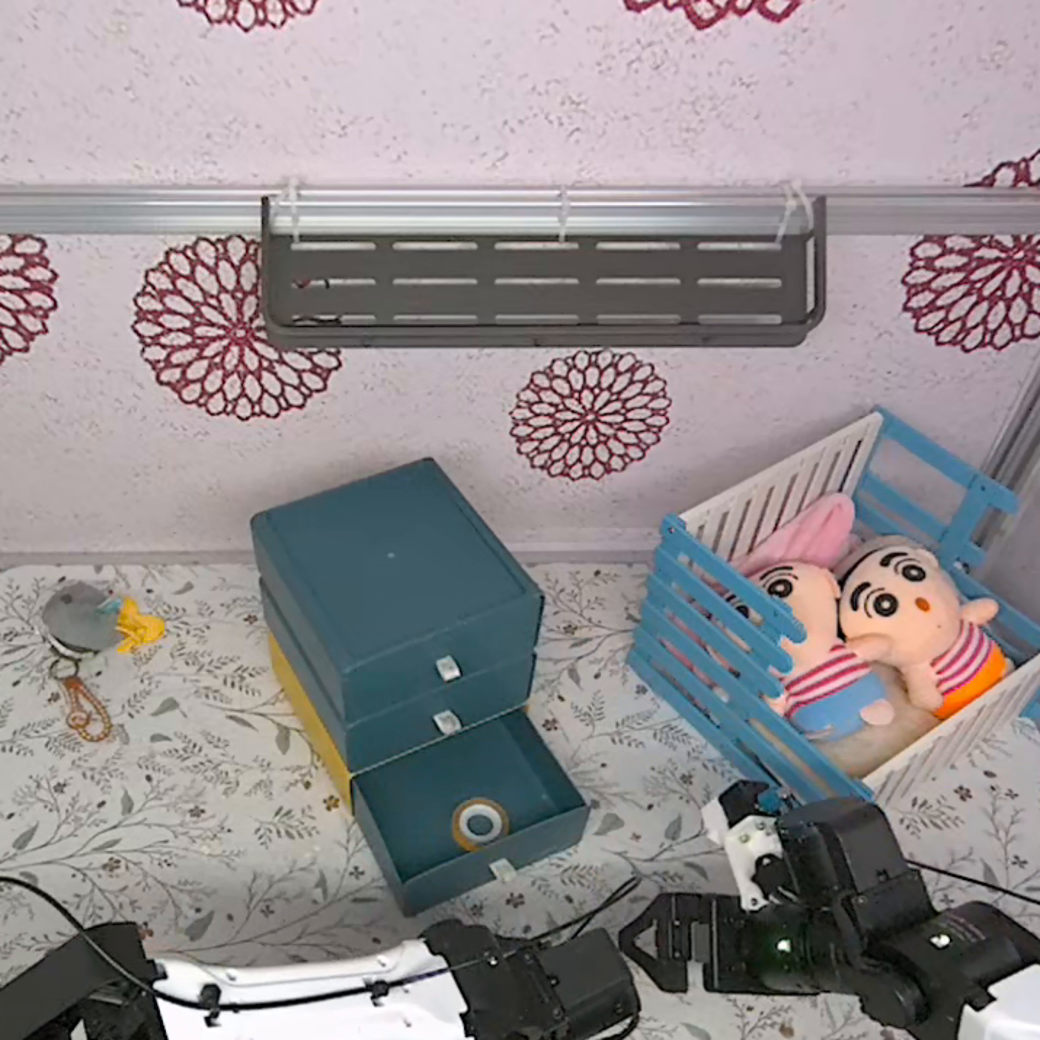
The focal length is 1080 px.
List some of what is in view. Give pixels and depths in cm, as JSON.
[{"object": "yellow tape roll", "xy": [476, 824], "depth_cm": 101.2}, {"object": "teal drawer cabinet", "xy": [405, 632], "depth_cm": 86.9}, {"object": "pink plush doll", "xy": [828, 682], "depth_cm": 98.1}, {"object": "grey plush duck toy", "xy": [79, 613], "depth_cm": 109.9}, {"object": "red beaded keychain strap", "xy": [85, 712], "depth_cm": 110.4}, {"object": "blue white toy crib", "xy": [825, 616], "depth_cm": 98.8}]
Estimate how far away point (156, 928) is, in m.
0.953
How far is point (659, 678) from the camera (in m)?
1.107
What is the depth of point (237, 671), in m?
1.145
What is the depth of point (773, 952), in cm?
71.1
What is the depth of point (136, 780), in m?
1.053
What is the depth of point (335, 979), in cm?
53.9
